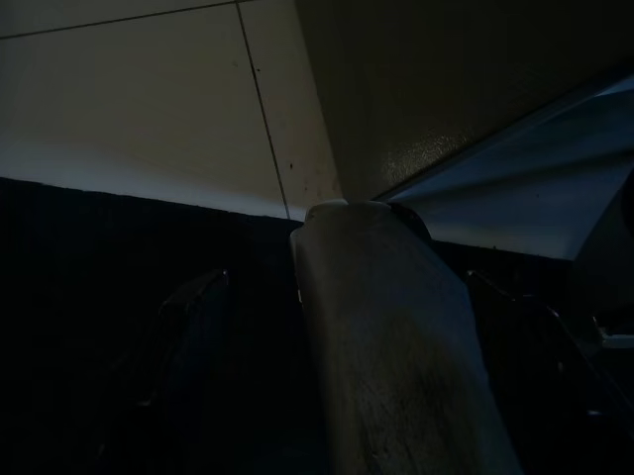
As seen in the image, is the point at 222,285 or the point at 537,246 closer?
the point at 222,285

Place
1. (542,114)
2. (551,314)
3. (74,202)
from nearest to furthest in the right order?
(551,314) < (542,114) < (74,202)

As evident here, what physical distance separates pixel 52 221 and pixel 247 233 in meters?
0.235

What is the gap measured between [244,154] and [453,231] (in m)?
0.306

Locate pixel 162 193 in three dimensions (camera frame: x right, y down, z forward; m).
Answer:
(-0.195, -0.057, 0.506)

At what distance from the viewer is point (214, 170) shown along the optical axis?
20.49 inches

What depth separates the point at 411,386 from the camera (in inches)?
3.91

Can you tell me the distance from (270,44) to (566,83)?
0.473m

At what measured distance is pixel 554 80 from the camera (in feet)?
0.506

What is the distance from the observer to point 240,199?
1.714 feet

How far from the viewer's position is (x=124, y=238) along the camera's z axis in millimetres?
494

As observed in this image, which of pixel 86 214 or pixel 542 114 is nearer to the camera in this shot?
pixel 542 114

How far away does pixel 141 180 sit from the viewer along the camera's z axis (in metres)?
0.504

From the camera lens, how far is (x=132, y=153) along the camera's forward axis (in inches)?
19.88

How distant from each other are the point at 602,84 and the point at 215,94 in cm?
47.7

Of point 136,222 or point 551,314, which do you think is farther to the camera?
point 136,222

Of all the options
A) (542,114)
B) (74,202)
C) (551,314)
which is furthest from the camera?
(74,202)

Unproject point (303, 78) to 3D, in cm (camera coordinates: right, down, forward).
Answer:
(-1.7, -21.9, 54.5)

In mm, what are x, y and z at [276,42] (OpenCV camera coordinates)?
(-54, -270, 545)

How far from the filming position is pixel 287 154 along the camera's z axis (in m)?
0.538

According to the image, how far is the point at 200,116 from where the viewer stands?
0.524 meters

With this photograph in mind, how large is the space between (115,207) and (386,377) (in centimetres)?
48.1

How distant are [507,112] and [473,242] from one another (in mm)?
403
